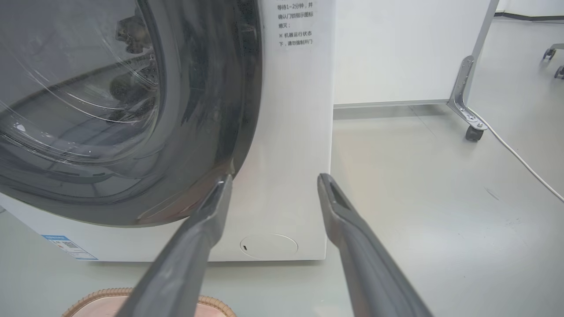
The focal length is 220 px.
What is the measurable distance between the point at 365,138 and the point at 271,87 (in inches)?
28.76

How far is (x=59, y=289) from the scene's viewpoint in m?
0.49

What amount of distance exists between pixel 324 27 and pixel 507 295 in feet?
1.86

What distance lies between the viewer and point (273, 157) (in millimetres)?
291

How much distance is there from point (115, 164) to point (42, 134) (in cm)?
12.3

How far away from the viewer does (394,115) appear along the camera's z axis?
993 millimetres

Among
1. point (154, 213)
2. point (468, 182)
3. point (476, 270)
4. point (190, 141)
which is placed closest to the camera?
point (190, 141)

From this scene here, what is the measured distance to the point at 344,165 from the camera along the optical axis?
74.8 cm

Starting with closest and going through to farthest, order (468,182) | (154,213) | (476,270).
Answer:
(154,213) < (476,270) < (468,182)

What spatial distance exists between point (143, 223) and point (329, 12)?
1.190ft

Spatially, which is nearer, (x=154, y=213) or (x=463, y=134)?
(x=154, y=213)

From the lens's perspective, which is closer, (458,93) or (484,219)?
(484,219)

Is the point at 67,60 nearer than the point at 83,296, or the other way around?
the point at 67,60

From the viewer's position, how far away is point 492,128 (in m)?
0.80

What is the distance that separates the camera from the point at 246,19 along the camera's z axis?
0.499 feet

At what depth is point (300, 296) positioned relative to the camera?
1.442ft

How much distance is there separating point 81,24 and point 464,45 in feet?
3.34

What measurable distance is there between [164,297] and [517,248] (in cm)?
69.0

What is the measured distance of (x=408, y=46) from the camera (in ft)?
2.40

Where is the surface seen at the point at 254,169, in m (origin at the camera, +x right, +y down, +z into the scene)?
(-0.039, -0.008, 0.303)

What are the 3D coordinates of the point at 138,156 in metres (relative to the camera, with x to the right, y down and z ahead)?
(-0.183, -0.024, 0.271)

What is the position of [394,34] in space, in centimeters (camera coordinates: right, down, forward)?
(37.7, -47.4, 71.2)

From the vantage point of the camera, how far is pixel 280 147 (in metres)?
0.28
